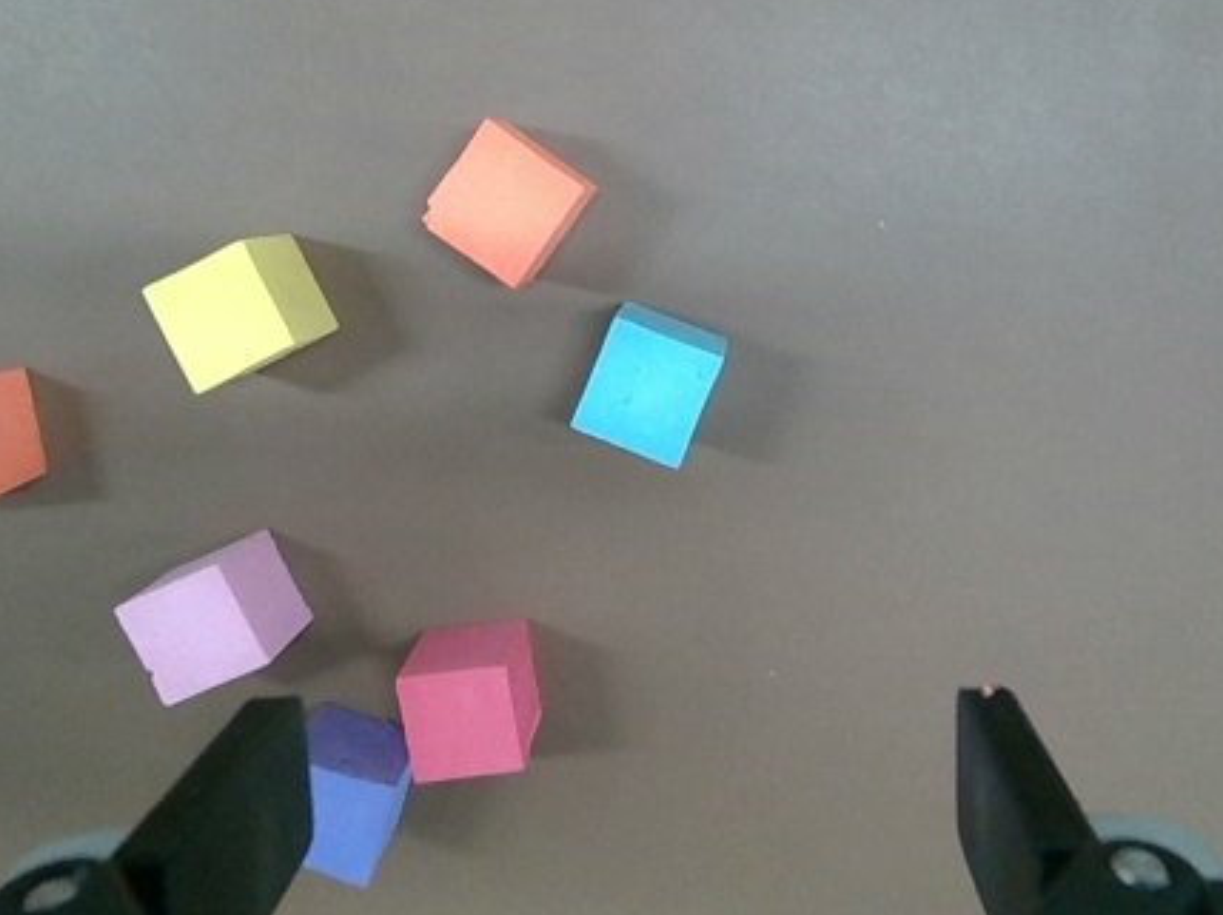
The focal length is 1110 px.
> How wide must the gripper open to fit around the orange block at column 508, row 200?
I'd estimate 62 millimeters.
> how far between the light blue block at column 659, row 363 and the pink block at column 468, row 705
I get 205 millimeters.
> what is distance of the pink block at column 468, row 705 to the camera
Roughly 566 millimeters.
